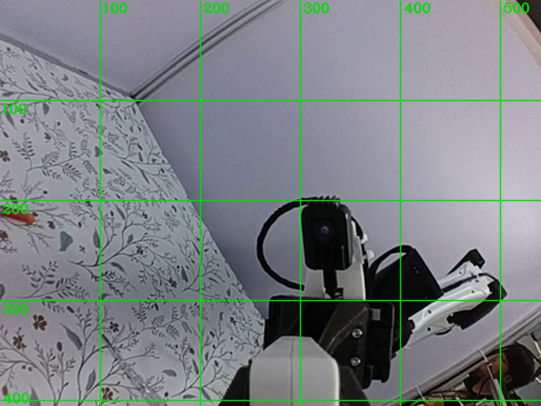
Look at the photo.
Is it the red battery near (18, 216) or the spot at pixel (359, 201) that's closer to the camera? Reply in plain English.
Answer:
The red battery near (18, 216), it seems.
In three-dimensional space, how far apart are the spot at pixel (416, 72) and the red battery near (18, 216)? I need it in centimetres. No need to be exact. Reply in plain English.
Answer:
About 83 cm.
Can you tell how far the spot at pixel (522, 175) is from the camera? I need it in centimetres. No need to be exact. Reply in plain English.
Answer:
Roughly 74 cm.
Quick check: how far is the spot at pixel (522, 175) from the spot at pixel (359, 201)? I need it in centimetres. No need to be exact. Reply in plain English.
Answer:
Close to 41 cm.
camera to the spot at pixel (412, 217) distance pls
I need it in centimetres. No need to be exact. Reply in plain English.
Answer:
Roughly 79 cm.
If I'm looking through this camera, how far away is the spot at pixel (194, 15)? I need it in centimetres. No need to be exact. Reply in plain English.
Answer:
Maybe 76 cm.
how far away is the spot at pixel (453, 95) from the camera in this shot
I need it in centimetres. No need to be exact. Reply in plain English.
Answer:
78 cm.
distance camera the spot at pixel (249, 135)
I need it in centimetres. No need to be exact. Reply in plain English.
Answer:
It's roughly 87 cm from the lens.
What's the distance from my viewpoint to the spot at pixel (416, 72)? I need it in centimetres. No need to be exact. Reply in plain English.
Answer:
Roughly 79 cm from the viewpoint.
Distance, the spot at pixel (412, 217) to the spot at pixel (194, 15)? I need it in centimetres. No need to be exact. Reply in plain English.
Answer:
Just about 67 cm.
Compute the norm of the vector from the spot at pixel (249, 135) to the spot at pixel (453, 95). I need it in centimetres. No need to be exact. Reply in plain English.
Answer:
I'd say 50 cm.
